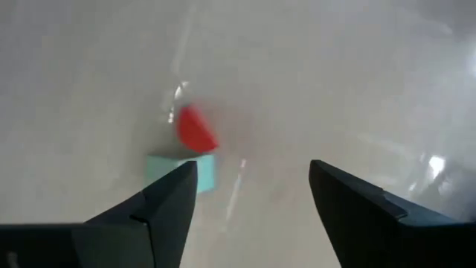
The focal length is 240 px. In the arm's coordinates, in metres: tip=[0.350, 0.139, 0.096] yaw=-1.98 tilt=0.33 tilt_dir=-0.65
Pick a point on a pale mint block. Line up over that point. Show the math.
Pale mint block: at (161, 164)
Going straight down, the gripper lands at: (239, 148)
Offset right in the picture ≈ -0.064 m
Offset up in the picture ≈ -0.013 m
Picture right, in the arm's axes = (cos(yaw), sin(yaw)) = (cos(-1.98), sin(-1.98)) = (-0.398, -0.917)
Picture up, in the arm's axes = (-sin(yaw), cos(yaw)) = (0.917, -0.398)
Move = offset right × picture right + offset up × picture up = -0.064 × (-0.398, -0.917) + (-0.013) × (0.917, -0.398) = (0.014, 0.064) m
Goal = tip + move = (0.350, 0.139) + (0.014, 0.064) = (0.364, 0.203) m
Distance to move = √(0.014² + 0.064²) = 0.066 m
Already lined up (within 0.02 m)? 0.066 ≥ 0.02, so no
